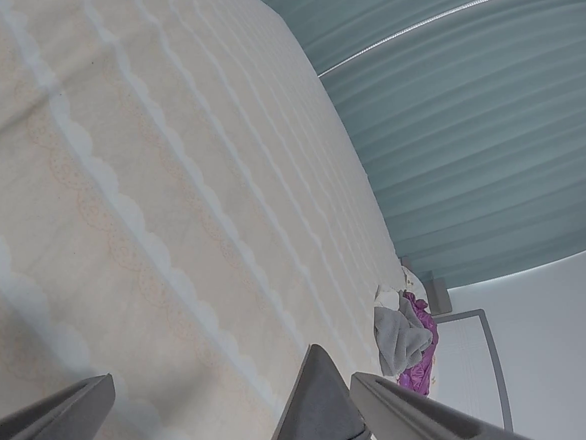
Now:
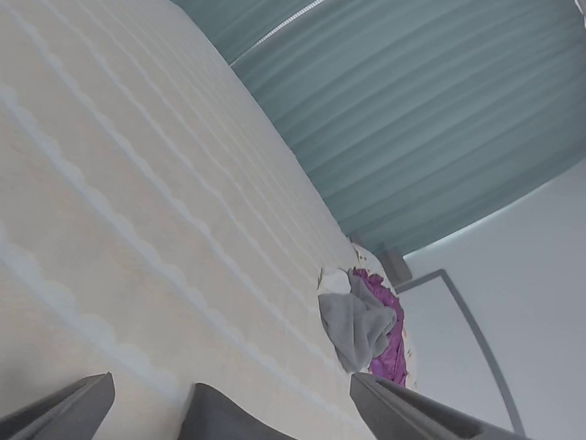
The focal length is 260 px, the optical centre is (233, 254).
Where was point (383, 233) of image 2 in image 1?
[432, 262]
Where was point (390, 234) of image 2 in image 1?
[439, 265]
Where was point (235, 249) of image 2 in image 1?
[331, 261]
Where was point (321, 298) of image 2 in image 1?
[376, 309]
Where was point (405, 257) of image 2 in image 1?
[449, 290]
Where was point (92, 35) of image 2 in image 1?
[244, 68]
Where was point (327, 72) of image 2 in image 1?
[407, 99]
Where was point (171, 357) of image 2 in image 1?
[303, 325]
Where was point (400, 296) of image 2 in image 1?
[438, 325]
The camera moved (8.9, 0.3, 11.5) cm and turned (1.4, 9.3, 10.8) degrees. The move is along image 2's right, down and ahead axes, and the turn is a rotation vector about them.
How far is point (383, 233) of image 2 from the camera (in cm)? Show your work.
In image 1: (432, 262)
Lens distortion: too large to triangulate
Depth by eye: about 165.3 cm
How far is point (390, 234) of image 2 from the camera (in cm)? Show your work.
In image 1: (439, 265)
Lens distortion: too large to triangulate
Depth by eye: about 164.9 cm
